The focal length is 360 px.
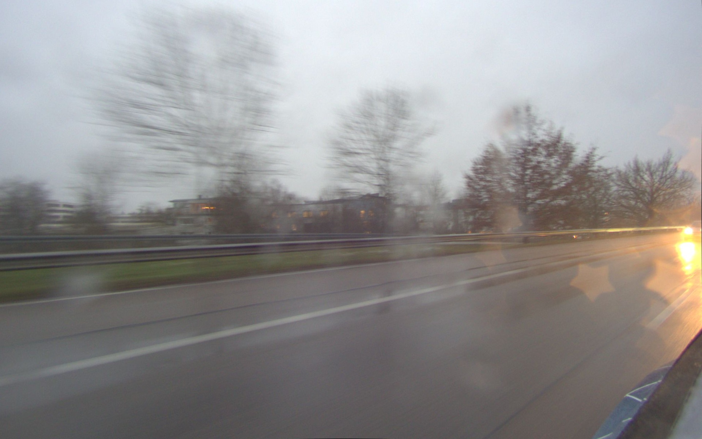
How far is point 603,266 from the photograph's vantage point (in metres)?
11.0

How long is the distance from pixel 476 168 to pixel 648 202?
35334 millimetres

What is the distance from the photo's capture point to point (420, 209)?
53.5 m

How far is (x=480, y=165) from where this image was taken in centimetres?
3462

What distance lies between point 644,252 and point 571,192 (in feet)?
65.0

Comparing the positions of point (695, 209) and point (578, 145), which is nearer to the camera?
point (578, 145)

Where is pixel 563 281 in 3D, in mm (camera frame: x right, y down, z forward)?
(4962, 1450, 8285)

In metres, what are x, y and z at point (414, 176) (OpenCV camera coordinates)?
(3.70, -2.00, 19.62)

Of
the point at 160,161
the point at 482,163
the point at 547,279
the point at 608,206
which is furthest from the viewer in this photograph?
the point at 608,206

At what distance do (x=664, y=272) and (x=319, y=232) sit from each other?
76.1 feet

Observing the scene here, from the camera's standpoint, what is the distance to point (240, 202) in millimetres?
29033

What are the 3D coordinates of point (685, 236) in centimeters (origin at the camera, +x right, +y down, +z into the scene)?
(2792, 168, 2988)

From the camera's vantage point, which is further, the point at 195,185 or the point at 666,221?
the point at 666,221

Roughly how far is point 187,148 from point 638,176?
2306 inches

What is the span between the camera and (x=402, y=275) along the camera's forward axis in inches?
371

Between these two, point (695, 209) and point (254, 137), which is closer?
point (254, 137)

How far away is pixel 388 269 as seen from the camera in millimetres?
10288

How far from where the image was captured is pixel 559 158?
113ft

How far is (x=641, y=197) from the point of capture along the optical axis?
49579 mm

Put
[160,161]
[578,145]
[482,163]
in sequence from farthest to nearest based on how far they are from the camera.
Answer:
[482,163], [578,145], [160,161]

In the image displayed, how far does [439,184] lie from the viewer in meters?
50.7

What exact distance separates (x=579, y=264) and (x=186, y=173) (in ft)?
42.6

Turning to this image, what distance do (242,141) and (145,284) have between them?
5.77m
